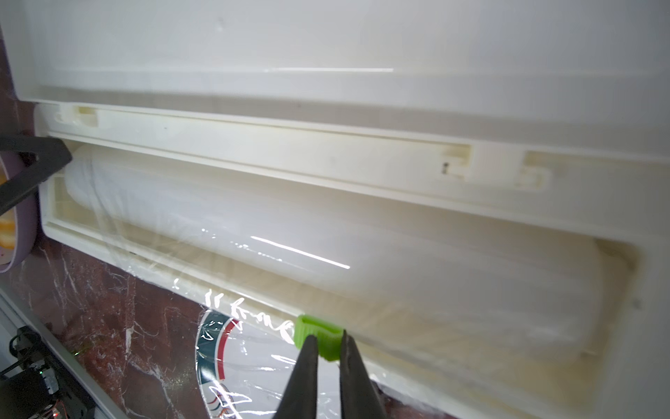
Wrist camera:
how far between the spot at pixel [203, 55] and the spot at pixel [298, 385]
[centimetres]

11.0 centimetres

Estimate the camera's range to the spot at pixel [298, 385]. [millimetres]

68 millimetres

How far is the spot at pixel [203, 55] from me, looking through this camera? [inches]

3.5 inches

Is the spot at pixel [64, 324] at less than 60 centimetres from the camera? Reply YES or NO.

YES

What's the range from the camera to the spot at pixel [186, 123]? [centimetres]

9.6 centimetres

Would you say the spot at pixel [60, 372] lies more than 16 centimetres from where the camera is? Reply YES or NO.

YES

